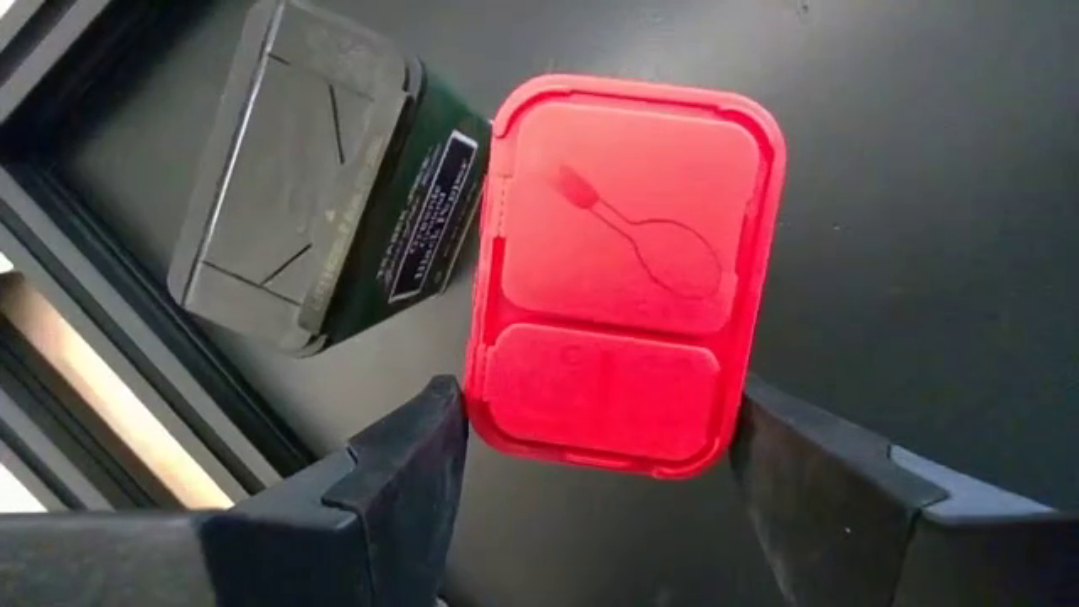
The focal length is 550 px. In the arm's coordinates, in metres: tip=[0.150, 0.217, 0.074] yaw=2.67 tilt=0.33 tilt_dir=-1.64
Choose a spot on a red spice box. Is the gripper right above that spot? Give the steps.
Red spice box: pixel (624, 268)
Spot straight below the gripper: (594, 403)
Gap right in the image ≈ 0.006 m
Gap up in the image ≈ 0.026 m
Image right, in the arm's axes = (cos(yaw), sin(yaw)) = (cos(2.67), sin(2.67)) = (-0.891, 0.454)
Image up, in the arm's axes = (-sin(yaw), cos(yaw)) = (-0.454, -0.891)
Move = gap right × image right + gap up × image up = 0.006 × (-0.891, 0.454) + 0.026 × (-0.454, -0.891) = (-0.017, -0.020) m
Goal = tip + move = (0.150, 0.217) + (-0.017, -0.020) = (0.133, 0.197) m
Length of the move = √((-0.017)² + (-0.020)²) = 0.026 m
Lined up (within 0.02 m)? 0.026 ≥ 0.02, so no
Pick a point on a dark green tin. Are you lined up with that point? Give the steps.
Dark green tin: pixel (321, 186)
Spot straight below the gripper: (594, 403)
Gap right in the image ≈ -0.047 m
Gap up in the image ≈ 0.042 m
Image right, in the arm's axes = (cos(yaw), sin(yaw)) = (cos(2.67), sin(2.67)) = (-0.891, 0.454)
Image up, in the arm's axes = (-sin(yaw), cos(yaw)) = (-0.454, -0.891)
Move = gap right × image right + gap up × image up = -0.047 × (-0.891, 0.454) + 0.042 × (-0.454, -0.891) = (0.023, -0.059) m
Goal = tip + move = (0.150, 0.217) + (0.023, -0.059) = (0.173, 0.158) m
Length of the move = √(0.023² + (-0.059)²) = 0.063 m
Lined up (within 0.02 m)? 0.063 ≥ 0.02, so no
